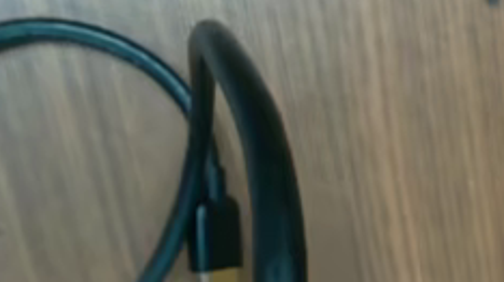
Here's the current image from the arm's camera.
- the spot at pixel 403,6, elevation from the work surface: 0.0 cm
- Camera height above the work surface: 19.8 cm
